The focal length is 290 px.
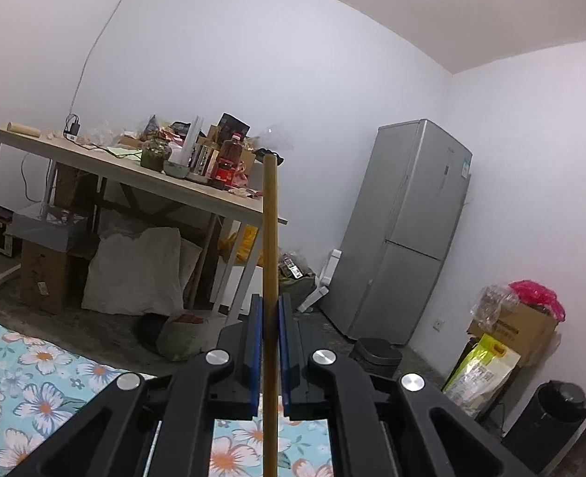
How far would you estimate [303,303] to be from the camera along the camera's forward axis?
2154 millimetres

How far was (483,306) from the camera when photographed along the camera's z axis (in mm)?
1314

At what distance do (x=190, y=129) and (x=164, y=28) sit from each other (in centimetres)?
138.8

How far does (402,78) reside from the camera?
2305 mm

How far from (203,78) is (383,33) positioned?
1.811 metres

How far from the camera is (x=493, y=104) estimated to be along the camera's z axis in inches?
73.65

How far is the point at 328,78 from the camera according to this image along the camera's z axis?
2123 millimetres

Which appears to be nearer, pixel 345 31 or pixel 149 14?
pixel 149 14

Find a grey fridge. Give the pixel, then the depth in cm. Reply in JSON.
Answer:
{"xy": [409, 234], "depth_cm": 185.6}

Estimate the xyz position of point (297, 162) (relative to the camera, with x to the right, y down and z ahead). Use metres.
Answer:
(0.039, -0.591, 2.186)

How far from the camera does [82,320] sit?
0.981 metres

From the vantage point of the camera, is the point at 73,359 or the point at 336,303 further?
the point at 336,303

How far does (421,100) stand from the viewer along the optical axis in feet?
7.837

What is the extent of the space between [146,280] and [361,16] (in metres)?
2.868

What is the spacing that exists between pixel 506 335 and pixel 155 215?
217.2 centimetres

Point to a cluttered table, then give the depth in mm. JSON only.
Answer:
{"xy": [120, 173], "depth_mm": 739}

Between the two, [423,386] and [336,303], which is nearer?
[423,386]

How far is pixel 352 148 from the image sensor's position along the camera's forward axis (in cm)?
228.0

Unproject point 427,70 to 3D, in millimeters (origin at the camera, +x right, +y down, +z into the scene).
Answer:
(1434, -1719, 2364)

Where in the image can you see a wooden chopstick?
[269,234]

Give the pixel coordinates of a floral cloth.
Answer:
(4,397)
